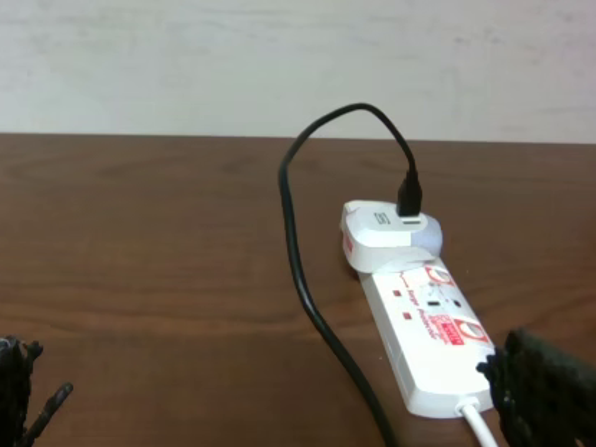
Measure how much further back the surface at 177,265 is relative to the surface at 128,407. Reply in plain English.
Around 0.110 m, I think.
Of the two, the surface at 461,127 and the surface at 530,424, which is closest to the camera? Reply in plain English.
The surface at 530,424 is nearer.
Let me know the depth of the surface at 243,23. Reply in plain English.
Depth: 0.534 m.
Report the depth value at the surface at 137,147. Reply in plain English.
0.550 m.
